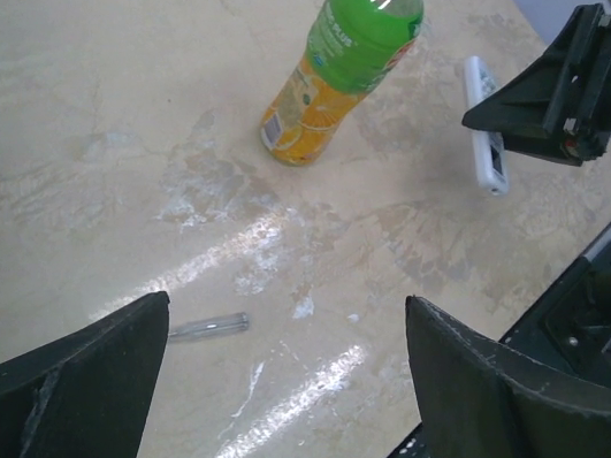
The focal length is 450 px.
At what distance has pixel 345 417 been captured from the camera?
36.5 centimetres

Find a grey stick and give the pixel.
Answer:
[208, 326]

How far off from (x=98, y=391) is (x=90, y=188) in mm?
289

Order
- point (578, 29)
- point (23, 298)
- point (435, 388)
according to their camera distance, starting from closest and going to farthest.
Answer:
point (435, 388), point (23, 298), point (578, 29)

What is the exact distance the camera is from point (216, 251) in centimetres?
37.1

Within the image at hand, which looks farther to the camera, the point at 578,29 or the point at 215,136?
the point at 215,136

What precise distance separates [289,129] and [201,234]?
0.374 ft

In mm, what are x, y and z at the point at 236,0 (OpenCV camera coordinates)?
(-72, -239, 467)

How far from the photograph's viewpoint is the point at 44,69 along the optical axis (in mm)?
367

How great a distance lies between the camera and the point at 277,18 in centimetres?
48.0

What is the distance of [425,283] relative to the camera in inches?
17.22

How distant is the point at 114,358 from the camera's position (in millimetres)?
105

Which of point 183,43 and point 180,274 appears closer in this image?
point 180,274

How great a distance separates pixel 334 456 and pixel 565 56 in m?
0.357

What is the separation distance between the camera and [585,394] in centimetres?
7.1

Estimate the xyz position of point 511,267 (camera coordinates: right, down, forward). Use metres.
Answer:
(0.226, 0.042, 0.488)

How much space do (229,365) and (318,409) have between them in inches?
3.17

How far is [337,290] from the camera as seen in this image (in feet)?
1.313
